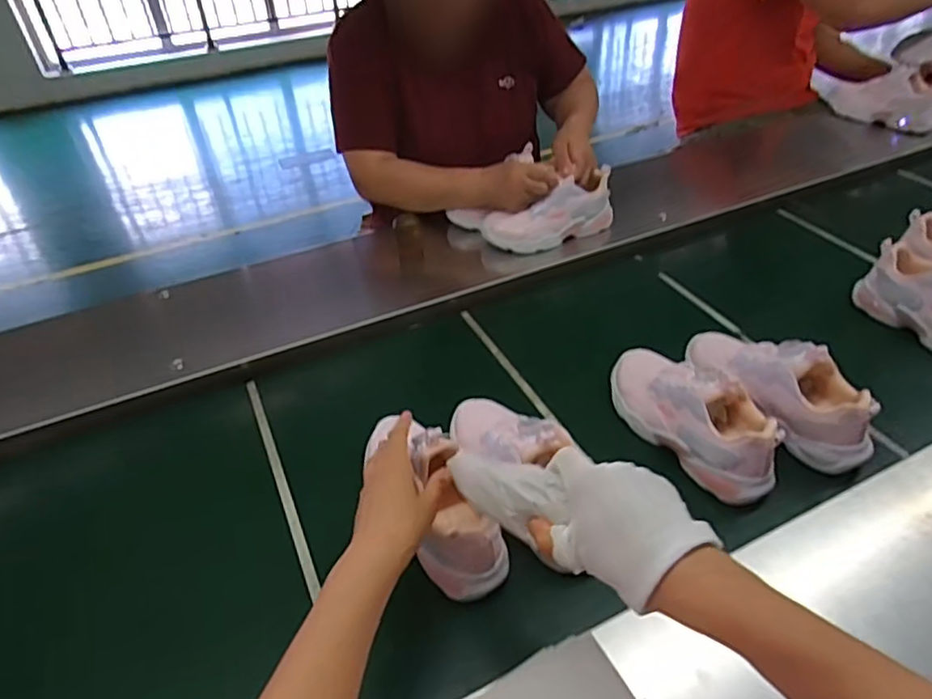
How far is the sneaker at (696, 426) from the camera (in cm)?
68.9
